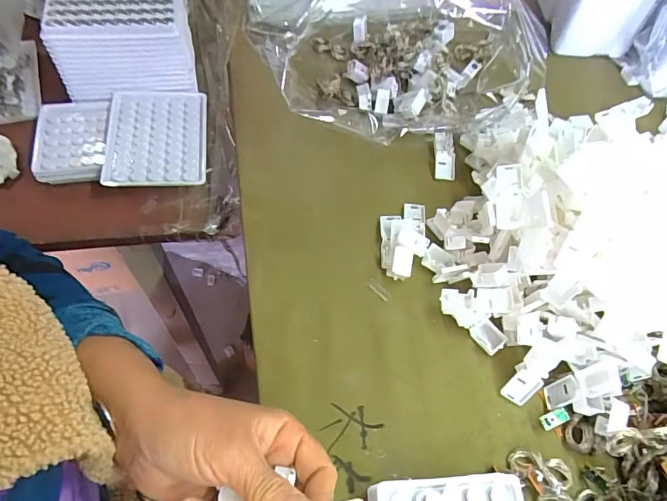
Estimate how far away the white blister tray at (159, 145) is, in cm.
45.9
